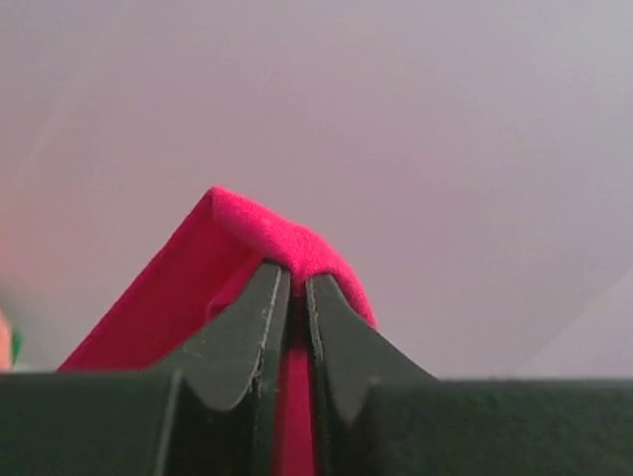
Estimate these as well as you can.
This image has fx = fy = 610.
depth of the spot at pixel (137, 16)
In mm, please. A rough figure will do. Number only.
594
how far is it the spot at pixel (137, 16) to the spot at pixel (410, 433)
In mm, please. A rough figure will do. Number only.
635
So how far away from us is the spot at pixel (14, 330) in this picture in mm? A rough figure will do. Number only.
776
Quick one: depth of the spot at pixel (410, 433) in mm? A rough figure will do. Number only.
33
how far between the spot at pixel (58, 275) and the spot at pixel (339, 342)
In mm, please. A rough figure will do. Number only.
729
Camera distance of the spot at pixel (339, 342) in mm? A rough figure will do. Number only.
92
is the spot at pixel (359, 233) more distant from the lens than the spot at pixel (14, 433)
Yes
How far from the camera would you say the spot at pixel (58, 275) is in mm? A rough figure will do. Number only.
746
